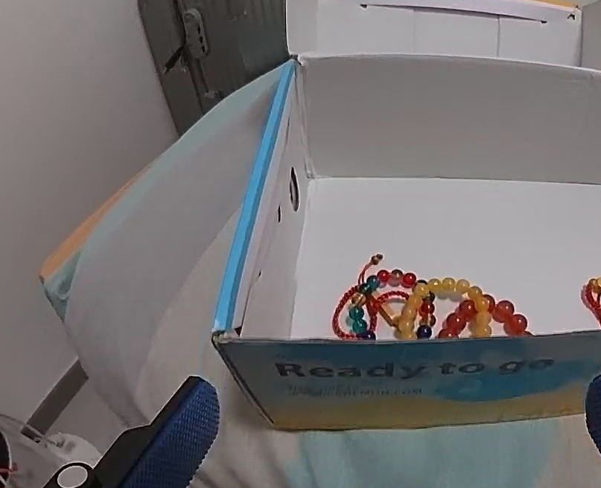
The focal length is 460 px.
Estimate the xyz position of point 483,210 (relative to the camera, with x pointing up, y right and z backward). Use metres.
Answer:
(0.029, 0.151, -0.360)

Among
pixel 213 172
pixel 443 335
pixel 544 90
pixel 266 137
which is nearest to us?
pixel 266 137

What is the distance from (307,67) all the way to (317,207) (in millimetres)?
117

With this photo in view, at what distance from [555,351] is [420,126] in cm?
23.4

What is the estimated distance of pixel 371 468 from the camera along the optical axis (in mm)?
251

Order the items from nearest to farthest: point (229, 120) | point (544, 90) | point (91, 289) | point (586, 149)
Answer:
point (544, 90)
point (586, 149)
point (91, 289)
point (229, 120)

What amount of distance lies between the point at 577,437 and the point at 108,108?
2.762ft

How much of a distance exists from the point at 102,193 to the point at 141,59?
0.26 meters

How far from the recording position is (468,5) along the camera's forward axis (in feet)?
1.58

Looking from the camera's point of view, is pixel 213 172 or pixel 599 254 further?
pixel 213 172

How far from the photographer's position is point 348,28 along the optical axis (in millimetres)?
515

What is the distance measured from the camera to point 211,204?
410 mm

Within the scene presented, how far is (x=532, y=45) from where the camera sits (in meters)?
0.49

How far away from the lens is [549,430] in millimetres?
234

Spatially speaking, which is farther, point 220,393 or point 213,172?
point 213,172

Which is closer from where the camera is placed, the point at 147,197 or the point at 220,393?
the point at 220,393

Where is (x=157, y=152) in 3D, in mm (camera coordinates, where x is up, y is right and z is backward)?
(185, -300, -903)

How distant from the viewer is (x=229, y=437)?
0.956 feet

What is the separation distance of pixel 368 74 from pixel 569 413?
27.7cm

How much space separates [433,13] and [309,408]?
18.77 inches

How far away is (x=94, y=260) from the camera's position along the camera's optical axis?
1.336 feet

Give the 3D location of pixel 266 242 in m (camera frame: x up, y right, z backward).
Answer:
(0.001, -0.019, -0.252)

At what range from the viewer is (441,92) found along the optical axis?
1.079 feet
